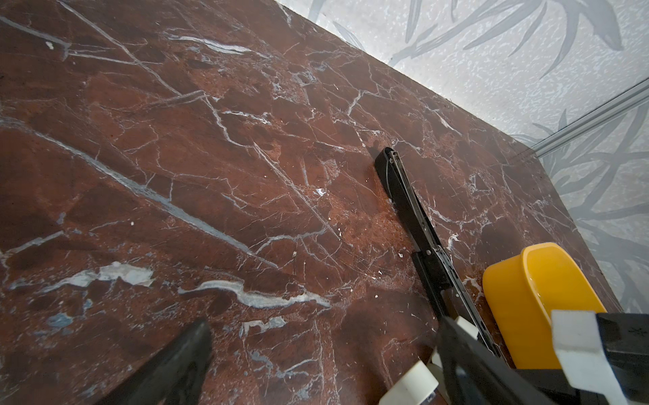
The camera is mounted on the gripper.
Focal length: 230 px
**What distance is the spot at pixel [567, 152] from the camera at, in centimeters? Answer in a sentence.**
In camera coordinates, the spot at pixel [567, 152] has a depth of 69.8 cm.

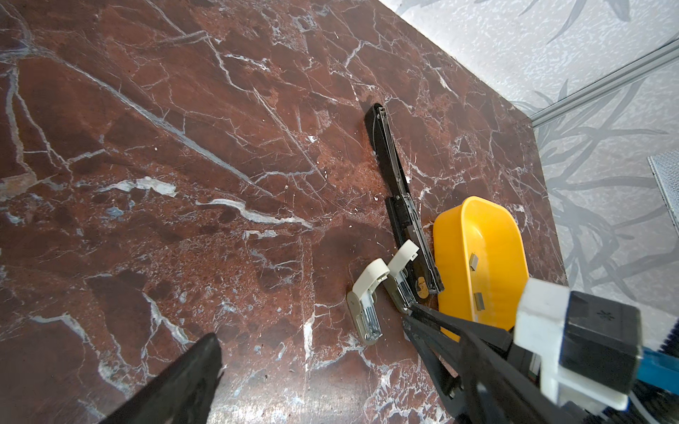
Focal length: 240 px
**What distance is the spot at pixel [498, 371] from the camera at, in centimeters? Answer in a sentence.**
In camera coordinates, the spot at pixel [498, 371] has a depth of 7.1 cm.

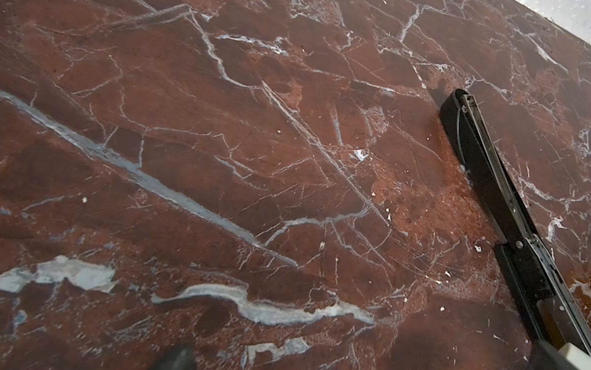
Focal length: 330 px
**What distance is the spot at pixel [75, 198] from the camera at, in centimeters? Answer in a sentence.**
In camera coordinates, the spot at pixel [75, 198] has a depth of 20.1 cm.

